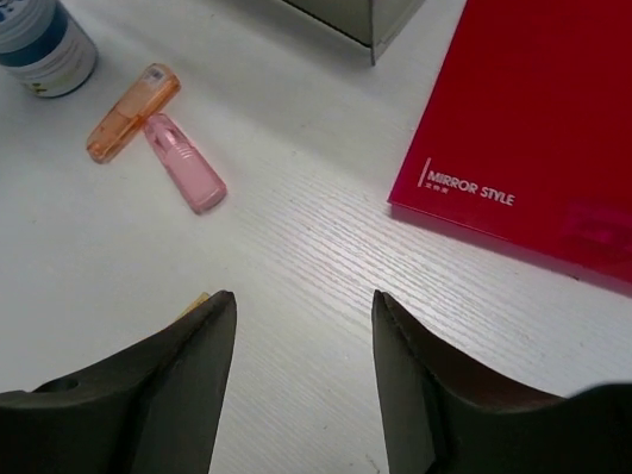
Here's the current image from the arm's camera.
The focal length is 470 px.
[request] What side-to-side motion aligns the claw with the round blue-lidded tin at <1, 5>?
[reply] Left 20.7 cm
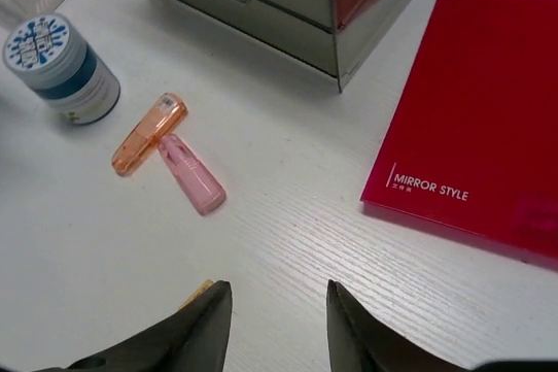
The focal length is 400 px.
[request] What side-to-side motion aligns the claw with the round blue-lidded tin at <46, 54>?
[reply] Left 19.7 cm
